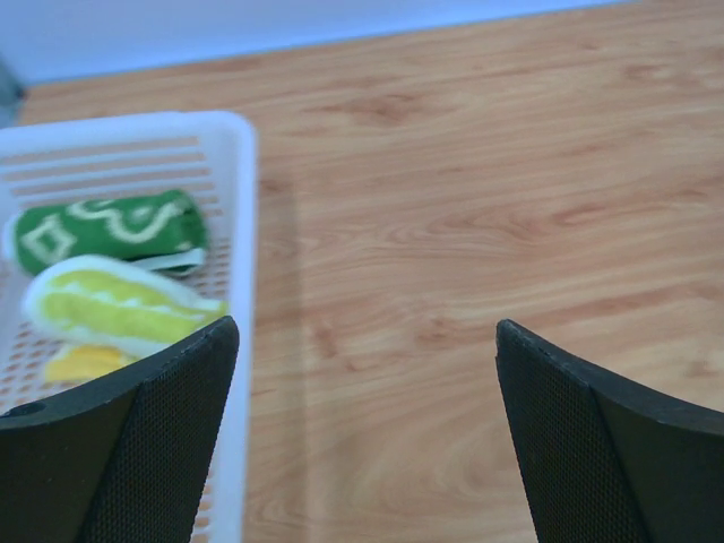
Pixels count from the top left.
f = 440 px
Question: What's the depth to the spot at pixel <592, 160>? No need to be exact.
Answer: Roughly 0.44 m.

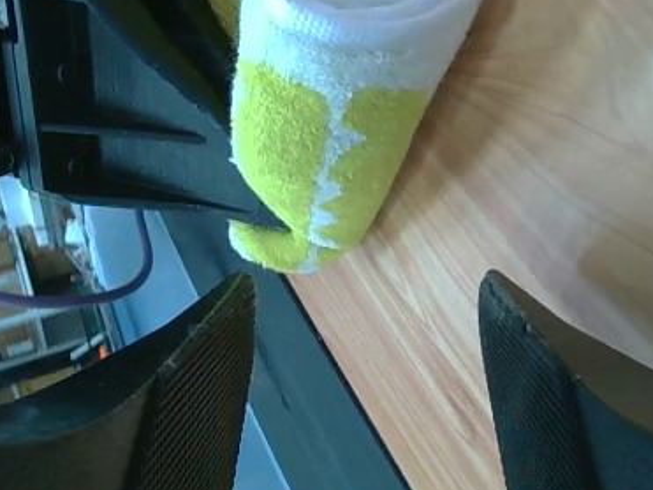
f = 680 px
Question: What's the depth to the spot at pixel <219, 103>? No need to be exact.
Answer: Roughly 0.19 m.

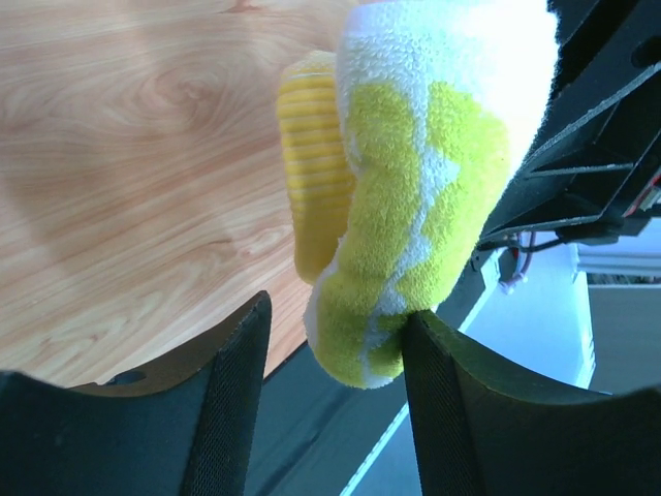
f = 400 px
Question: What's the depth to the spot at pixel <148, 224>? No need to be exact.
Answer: Roughly 0.19 m.

